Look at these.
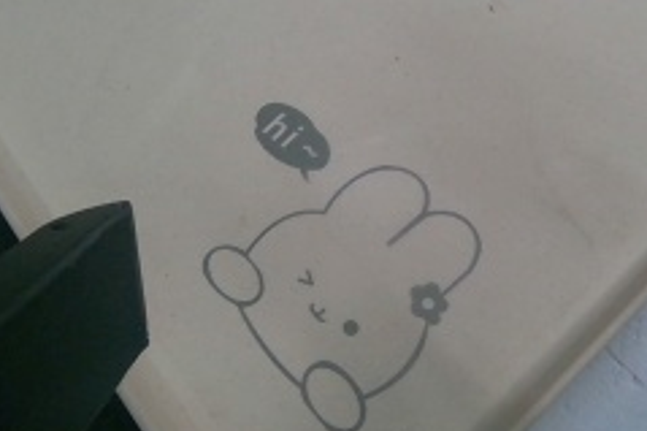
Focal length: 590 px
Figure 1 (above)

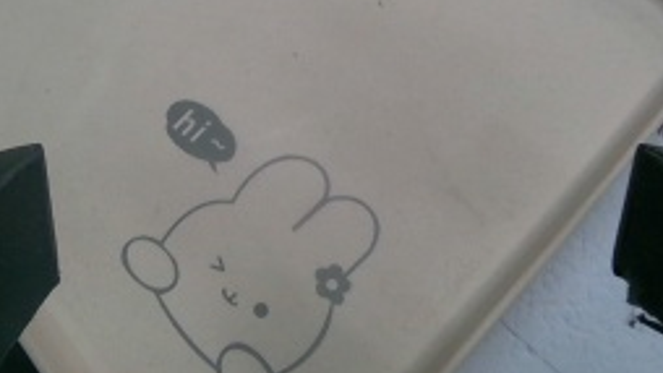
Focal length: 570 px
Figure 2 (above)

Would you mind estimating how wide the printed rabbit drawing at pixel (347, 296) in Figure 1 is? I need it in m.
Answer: Around 0.070 m
